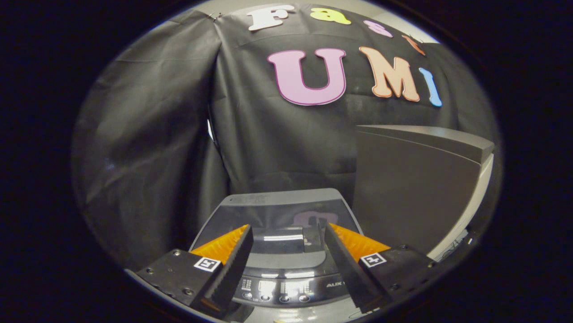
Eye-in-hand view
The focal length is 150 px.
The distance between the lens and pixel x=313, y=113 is 0.45 m.
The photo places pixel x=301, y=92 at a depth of 0.44 m.
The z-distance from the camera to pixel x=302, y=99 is 0.44 m.
